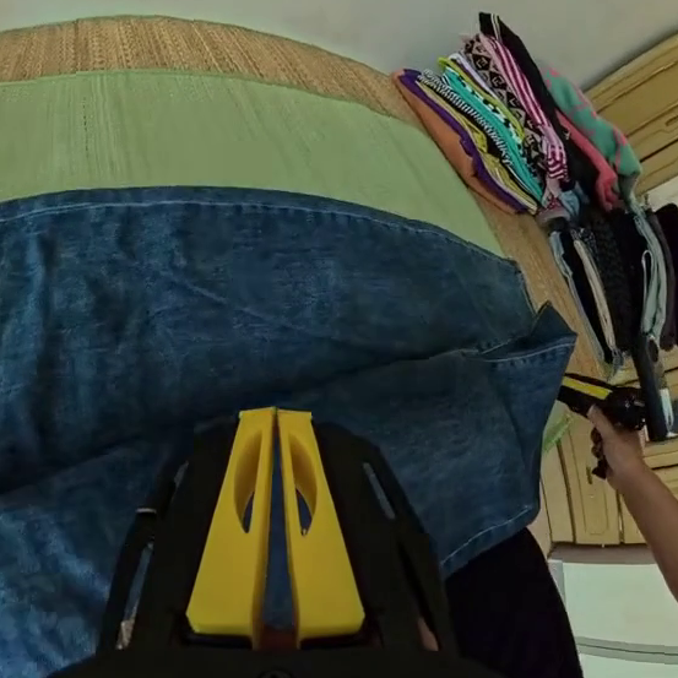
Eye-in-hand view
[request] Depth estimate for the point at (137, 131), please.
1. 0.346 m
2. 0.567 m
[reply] 1
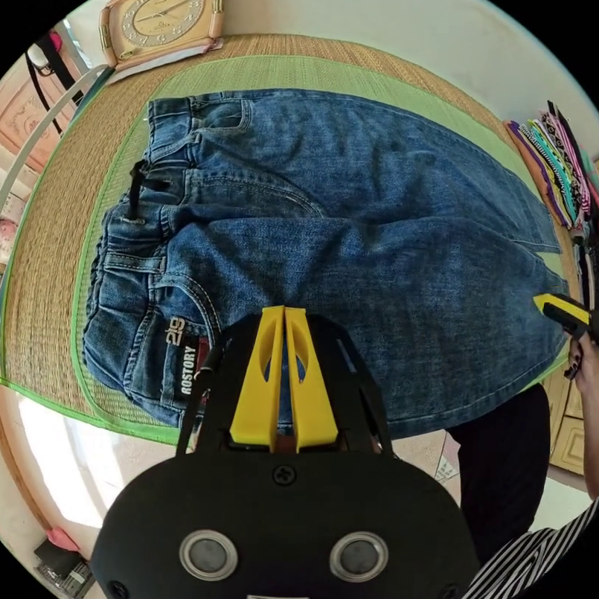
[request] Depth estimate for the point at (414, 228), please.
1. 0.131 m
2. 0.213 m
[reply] 2
